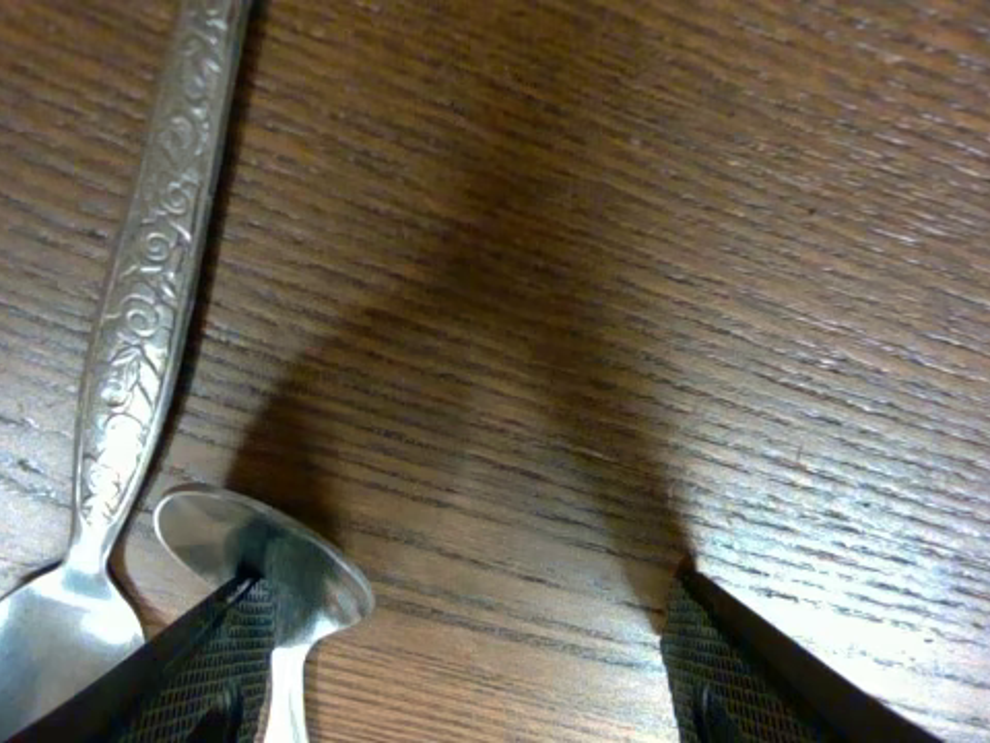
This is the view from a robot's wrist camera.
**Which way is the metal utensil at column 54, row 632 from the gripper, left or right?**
From what I can see, left.

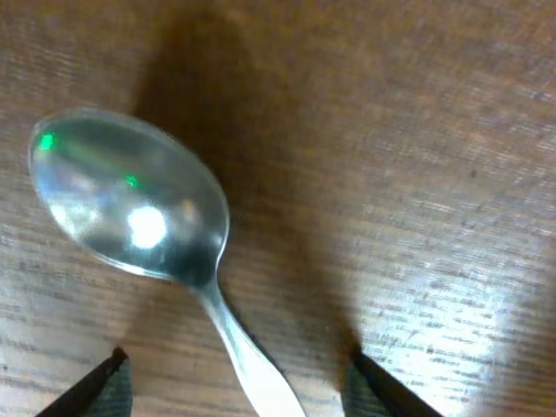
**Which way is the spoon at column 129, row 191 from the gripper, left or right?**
From what I can see, left.

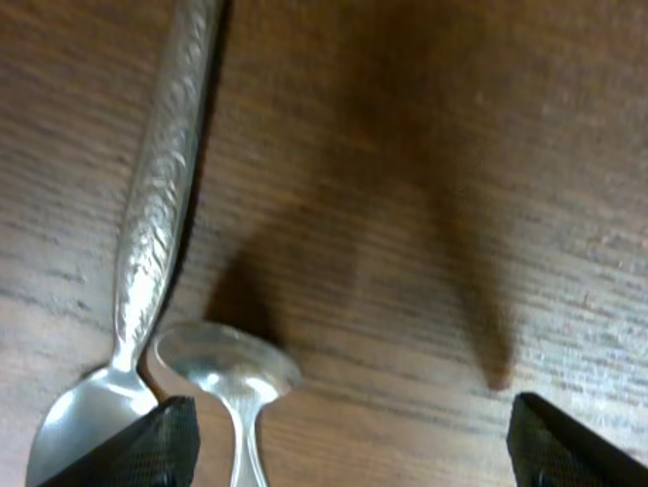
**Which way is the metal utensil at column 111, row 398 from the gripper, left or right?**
From what I can see, left.

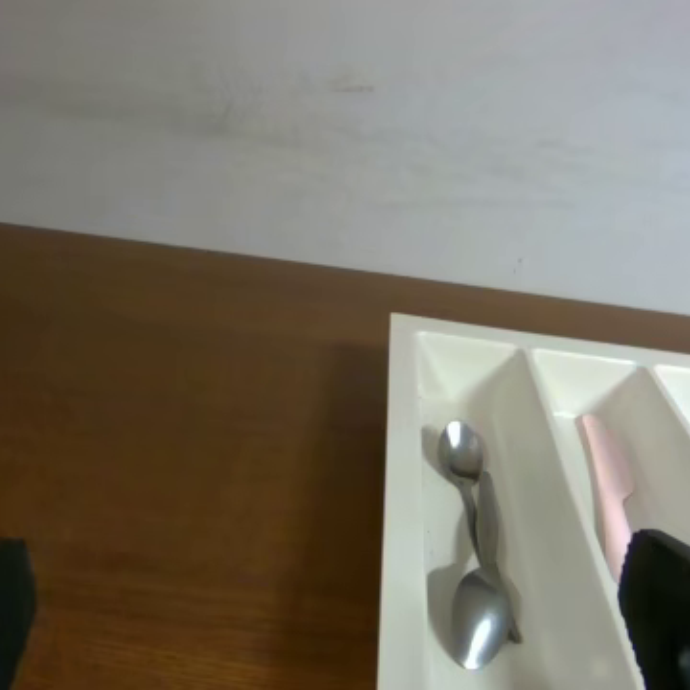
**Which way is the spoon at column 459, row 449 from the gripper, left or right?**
From what I can see, right.

